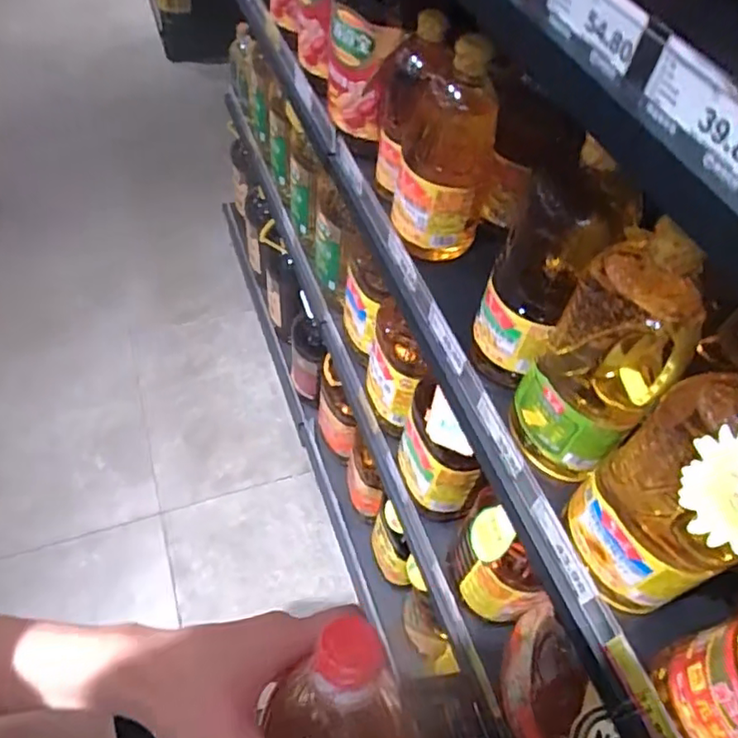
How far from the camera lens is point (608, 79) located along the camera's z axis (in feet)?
1.170

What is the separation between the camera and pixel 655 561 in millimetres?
468

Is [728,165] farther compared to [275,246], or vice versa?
[275,246]

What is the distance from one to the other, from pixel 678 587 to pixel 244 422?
4.253ft

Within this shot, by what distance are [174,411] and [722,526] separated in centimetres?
147.2

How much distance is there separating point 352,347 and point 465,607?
0.511 meters

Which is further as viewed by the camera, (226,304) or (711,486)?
(226,304)

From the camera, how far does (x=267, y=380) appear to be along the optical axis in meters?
1.708

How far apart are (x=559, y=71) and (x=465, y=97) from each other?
0.119m

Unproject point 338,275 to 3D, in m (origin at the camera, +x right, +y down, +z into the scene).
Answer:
(-0.058, -0.178, 1.142)

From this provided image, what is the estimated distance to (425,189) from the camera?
69.4 cm

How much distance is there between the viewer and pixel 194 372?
64.28 inches

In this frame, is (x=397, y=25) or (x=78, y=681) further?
(x=397, y=25)

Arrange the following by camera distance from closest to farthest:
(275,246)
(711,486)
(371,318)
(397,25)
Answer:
(711,486) → (397,25) → (371,318) → (275,246)

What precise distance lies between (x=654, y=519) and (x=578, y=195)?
273 millimetres

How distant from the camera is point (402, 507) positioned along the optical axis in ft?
3.389

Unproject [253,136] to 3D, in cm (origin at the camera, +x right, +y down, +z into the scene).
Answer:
(-29.7, -59.6, 153.6)

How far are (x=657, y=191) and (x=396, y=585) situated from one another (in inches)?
36.51

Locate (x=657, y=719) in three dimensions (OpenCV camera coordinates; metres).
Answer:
(0.229, 0.279, 0.475)

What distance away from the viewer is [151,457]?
1508 mm

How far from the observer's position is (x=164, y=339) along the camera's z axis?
68.08 inches

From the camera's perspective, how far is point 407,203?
726 millimetres

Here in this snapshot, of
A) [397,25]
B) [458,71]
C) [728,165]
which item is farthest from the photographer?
[397,25]
